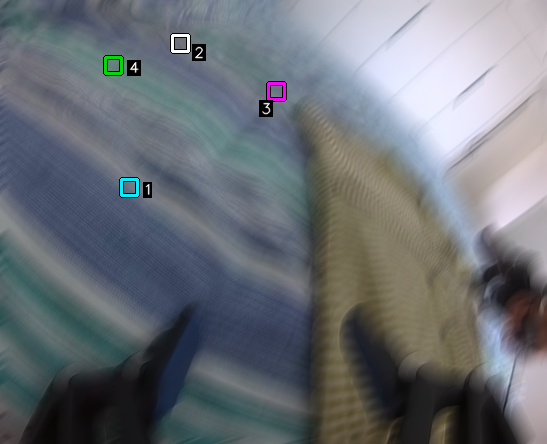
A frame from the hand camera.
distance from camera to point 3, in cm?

~33.8 centimeters

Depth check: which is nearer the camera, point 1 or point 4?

point 1

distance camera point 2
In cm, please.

~27.8 centimeters

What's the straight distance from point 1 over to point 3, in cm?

~28.6 centimeters

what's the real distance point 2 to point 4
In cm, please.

~13.9 centimeters

